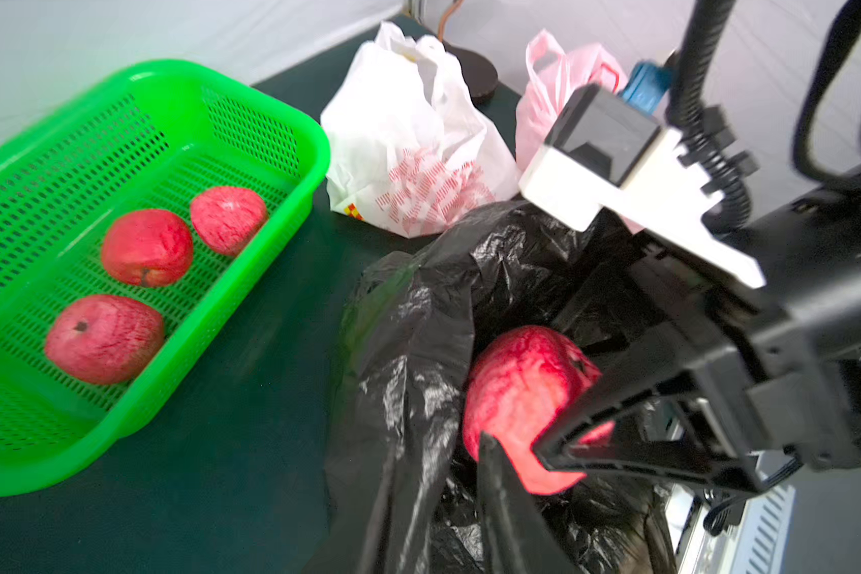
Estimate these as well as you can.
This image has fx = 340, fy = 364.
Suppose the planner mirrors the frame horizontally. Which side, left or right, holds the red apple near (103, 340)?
right
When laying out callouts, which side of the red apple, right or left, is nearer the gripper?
right
